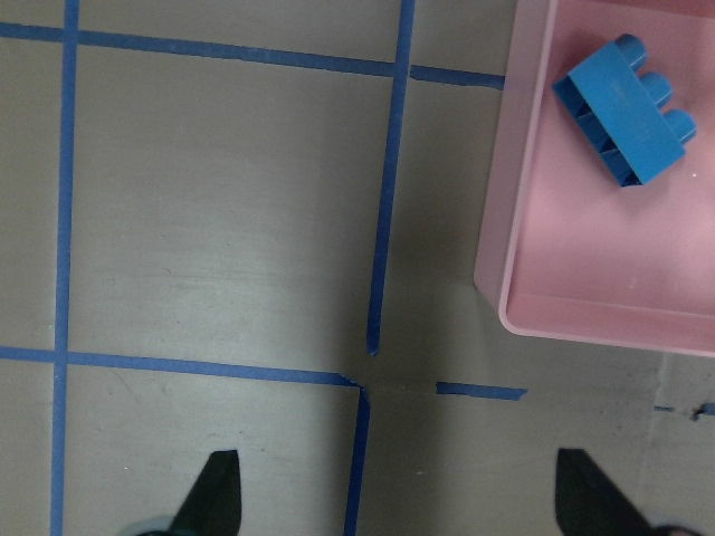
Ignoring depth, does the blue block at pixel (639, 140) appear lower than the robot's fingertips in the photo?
No.

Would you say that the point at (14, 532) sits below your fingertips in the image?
Yes.

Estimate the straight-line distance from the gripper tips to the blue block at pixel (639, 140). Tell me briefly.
30.4 centimetres away.

